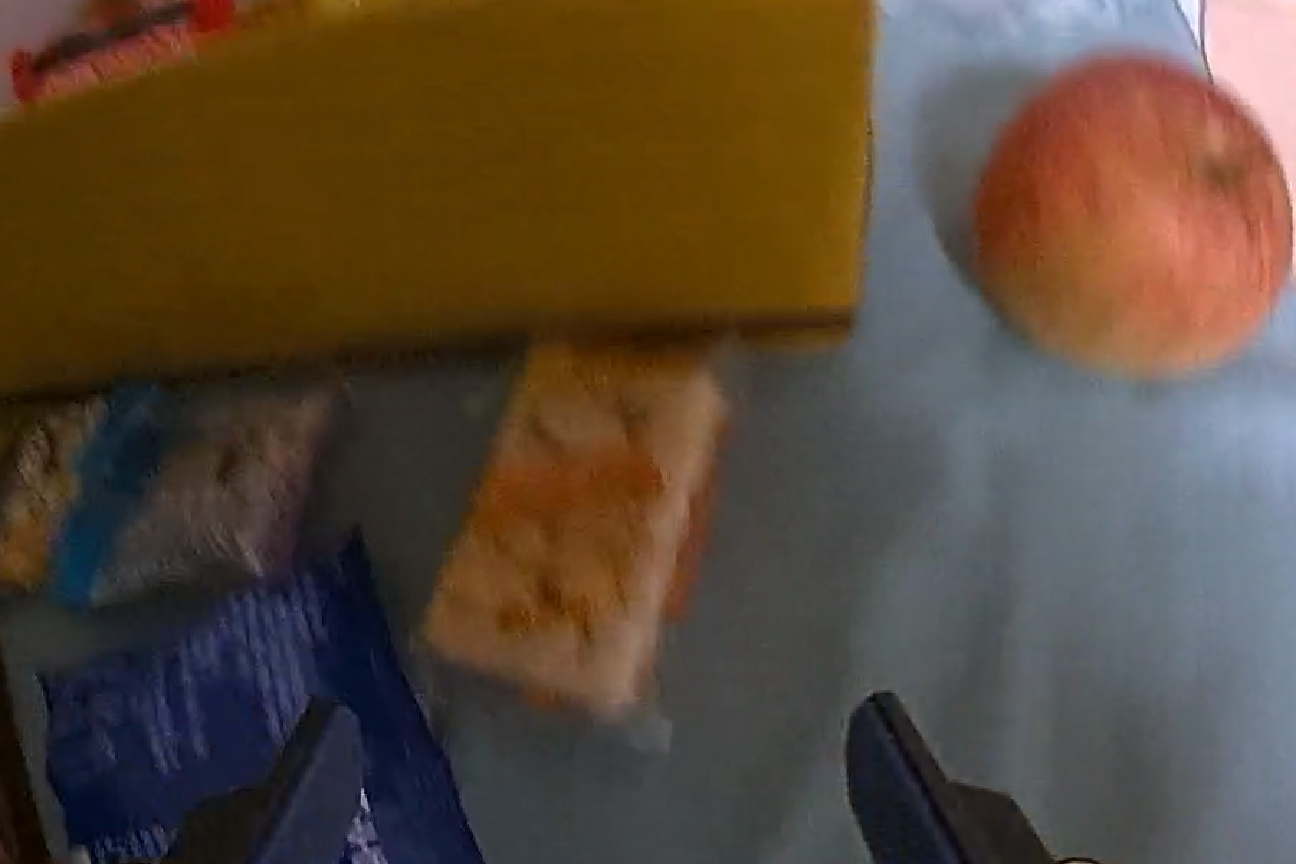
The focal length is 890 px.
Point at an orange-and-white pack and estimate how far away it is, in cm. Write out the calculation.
Position in the image: (568, 536)
Opposite edges: (517, 689), (658, 349)
Span in the image = √((658 − 517)² + (689 − 349)²) = 368 px
Real span ≈ 8.0 cm
Depth = focal length × real span / span in the image = 890 × 8.0 / 368 = 19.3 cm
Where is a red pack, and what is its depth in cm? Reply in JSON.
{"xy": [125, 42], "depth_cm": 23.6}
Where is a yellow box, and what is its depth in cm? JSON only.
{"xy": [363, 151], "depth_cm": 15.4}
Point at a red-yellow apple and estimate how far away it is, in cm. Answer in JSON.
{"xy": [1129, 209], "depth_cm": 15.2}
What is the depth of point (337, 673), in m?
0.18
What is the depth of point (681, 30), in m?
0.13
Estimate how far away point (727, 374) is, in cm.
22.0
